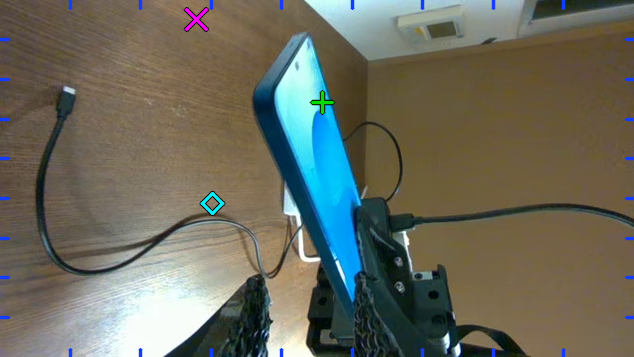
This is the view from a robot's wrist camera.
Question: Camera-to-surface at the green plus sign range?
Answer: Approximately 0.153 m.

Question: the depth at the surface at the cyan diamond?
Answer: Approximately 0.421 m.

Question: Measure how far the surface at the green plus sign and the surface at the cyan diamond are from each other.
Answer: Approximately 0.310 m.

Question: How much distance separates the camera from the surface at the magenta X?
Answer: Approximately 0.386 m.

